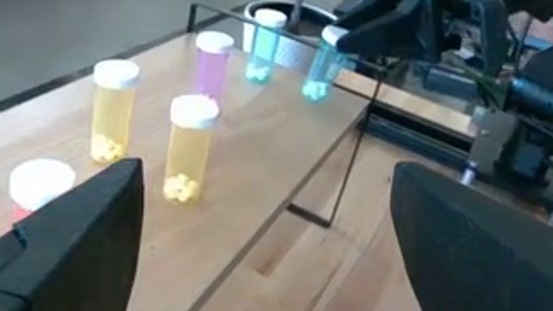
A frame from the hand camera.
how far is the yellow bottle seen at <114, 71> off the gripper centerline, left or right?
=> 3.1 inches to the left.
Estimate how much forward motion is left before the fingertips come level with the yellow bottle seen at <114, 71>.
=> 8.7 inches.
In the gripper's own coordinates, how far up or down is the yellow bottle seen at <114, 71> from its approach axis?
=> 1.9 inches down.
